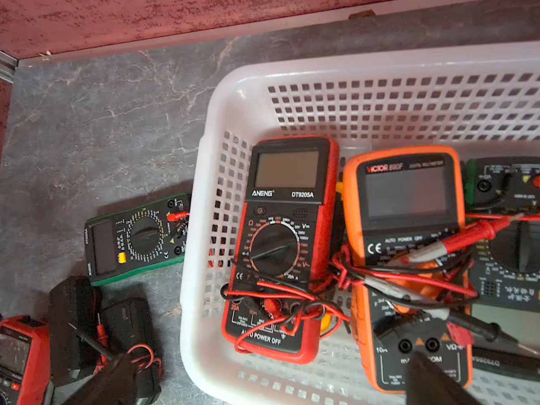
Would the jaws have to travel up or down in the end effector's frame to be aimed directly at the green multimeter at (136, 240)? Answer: down
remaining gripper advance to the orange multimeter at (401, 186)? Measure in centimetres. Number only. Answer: 13.1
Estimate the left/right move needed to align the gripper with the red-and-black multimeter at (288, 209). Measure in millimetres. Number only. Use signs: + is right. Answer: +19
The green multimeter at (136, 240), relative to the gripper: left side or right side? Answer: left
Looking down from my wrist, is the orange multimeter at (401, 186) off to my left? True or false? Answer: False
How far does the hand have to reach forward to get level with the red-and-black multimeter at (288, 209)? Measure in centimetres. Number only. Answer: 16.6
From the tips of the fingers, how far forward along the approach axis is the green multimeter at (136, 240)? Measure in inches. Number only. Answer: 9.6
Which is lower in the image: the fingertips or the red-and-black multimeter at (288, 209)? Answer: The fingertips
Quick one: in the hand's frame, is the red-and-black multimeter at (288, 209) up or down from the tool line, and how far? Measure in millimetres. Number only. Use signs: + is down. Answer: +23
